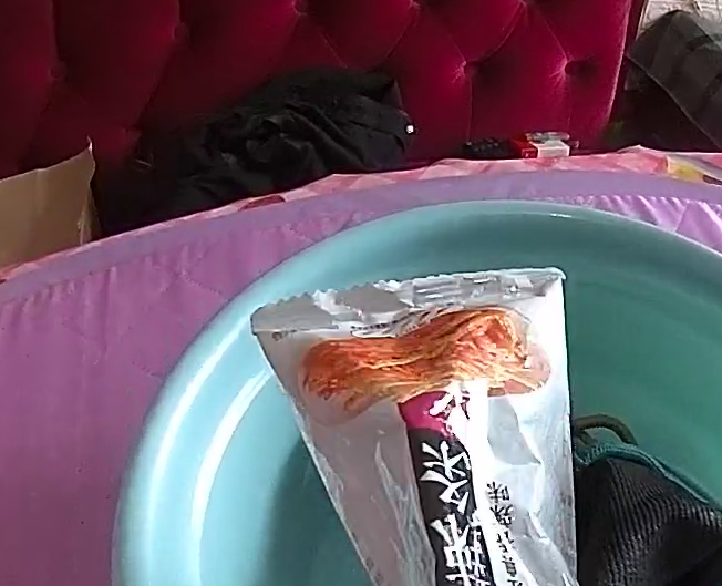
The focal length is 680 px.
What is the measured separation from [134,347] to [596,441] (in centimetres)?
23.7

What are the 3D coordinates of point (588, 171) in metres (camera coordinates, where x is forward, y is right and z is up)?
(0.459, 0.153, 0.092)

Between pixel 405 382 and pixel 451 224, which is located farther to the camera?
pixel 451 224

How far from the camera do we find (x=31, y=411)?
1.064 feet

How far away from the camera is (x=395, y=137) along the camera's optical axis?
95.9 centimetres

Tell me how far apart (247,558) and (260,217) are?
242mm

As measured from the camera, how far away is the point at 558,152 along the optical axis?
1118 millimetres

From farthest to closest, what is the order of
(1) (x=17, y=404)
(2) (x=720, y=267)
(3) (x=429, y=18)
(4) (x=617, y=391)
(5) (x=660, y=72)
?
(5) (x=660, y=72)
(3) (x=429, y=18)
(1) (x=17, y=404)
(4) (x=617, y=391)
(2) (x=720, y=267)

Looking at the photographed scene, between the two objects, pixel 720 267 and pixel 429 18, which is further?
pixel 429 18

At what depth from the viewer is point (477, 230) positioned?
27.1 centimetres

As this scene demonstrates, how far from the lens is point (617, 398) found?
0.919 feet

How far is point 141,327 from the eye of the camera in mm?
361

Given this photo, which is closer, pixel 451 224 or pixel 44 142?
pixel 451 224

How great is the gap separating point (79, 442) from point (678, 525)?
0.882ft

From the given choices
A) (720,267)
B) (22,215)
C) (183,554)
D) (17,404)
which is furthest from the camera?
(22,215)

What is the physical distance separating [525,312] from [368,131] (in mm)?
818

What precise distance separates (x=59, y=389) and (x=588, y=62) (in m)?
1.05

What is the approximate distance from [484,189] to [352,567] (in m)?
0.27

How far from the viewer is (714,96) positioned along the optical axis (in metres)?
1.09

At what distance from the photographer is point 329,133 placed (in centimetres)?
89.6

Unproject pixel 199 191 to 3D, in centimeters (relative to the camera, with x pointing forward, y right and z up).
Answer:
(85.2, -20.5, 13.7)

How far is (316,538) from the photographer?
25.7 cm

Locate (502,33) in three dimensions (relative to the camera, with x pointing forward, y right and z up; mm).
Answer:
(1052, 202, 436)
